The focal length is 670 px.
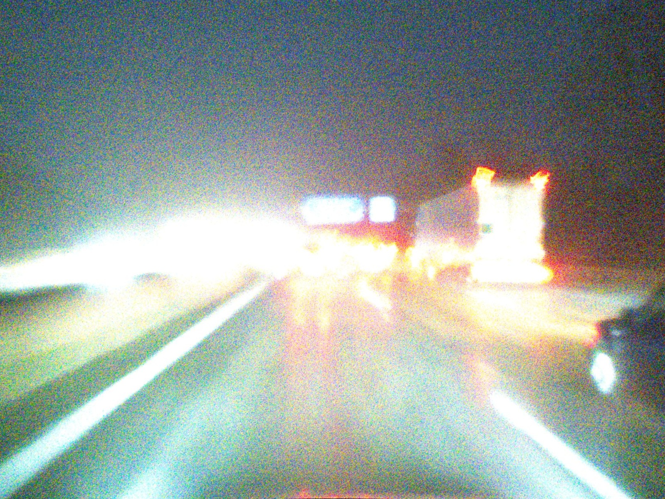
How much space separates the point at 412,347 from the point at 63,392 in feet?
17.7

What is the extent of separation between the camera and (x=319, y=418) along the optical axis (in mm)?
6074

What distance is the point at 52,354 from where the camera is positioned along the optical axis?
308 inches

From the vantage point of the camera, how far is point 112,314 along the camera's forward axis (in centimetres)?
1041

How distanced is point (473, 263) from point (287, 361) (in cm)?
1732

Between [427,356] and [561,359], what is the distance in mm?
1867

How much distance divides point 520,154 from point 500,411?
65.6 ft

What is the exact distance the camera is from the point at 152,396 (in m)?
7.01

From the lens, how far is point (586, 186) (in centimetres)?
2466

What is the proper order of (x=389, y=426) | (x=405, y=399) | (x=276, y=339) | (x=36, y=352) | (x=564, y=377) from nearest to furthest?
(x=389, y=426) → (x=405, y=399) → (x=36, y=352) → (x=564, y=377) → (x=276, y=339)

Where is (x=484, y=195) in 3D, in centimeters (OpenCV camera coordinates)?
(568, -192, 2503)

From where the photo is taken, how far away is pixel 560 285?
81.9 ft

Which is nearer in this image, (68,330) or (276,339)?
(68,330)

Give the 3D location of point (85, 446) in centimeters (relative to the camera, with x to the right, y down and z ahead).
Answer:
(-189, 144, 515)

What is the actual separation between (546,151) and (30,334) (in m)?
21.4

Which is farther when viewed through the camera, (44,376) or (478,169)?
(478,169)

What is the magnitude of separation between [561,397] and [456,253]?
2335cm

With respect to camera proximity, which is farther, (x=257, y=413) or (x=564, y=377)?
(x=564, y=377)

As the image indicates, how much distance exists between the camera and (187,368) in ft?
28.3

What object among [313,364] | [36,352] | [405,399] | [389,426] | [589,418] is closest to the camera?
[389,426]

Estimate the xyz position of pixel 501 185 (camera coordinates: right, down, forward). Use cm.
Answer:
(634, -228, 2510)

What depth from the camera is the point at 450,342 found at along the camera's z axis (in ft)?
36.4

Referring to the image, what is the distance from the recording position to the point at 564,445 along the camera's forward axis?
5.38 metres
